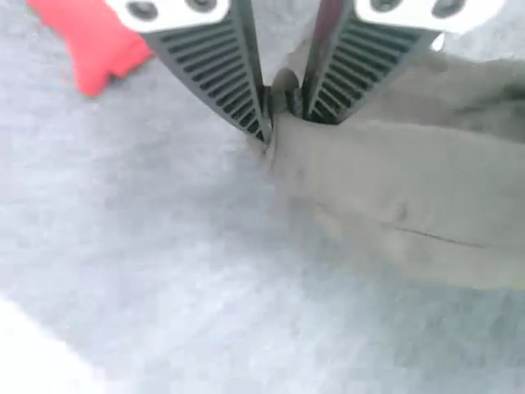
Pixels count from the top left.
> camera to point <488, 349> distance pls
Maybe 26.5 cm.
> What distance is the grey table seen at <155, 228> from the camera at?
Approximately 33.7 cm.
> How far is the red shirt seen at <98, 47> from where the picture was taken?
It's roughly 31.3 cm from the lens.
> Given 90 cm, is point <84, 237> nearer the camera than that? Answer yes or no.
yes
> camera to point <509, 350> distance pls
It's roughly 26.2 cm from the lens.
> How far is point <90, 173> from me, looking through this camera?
I'd estimate 35.6 cm.
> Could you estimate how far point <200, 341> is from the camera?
Roughly 32.4 cm.
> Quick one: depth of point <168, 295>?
33.3 cm, roughly.
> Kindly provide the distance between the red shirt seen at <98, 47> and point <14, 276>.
Just about 24.7 cm.
